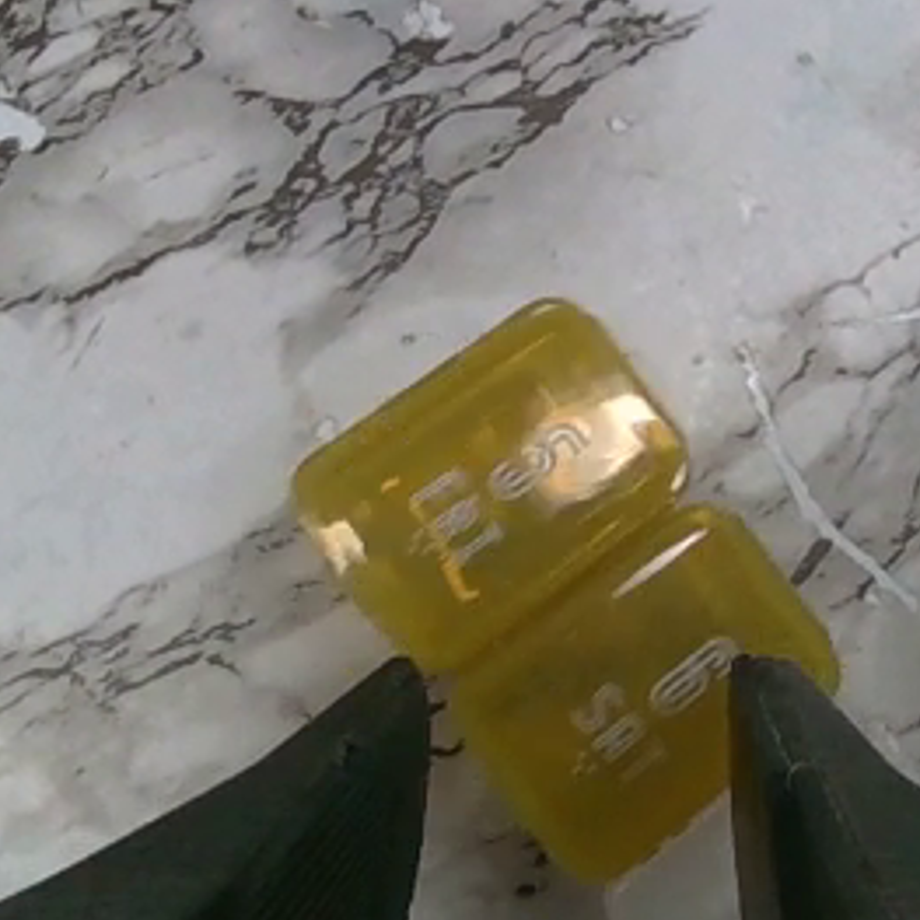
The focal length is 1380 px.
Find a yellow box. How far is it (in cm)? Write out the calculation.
Location: (589, 711)
Edge pixels: (510, 799), (784, 581)
Size in pixels = √((784 − 510)² + (799 − 581)²) = 350 px
Actual size ≈ 3.9 cm
Depth = focal length × actual size / size in pixels = 1380 × 3.9 / 350 = 15.4 cm
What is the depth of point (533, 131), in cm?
18.6
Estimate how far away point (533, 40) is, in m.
0.19
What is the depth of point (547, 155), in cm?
18.6
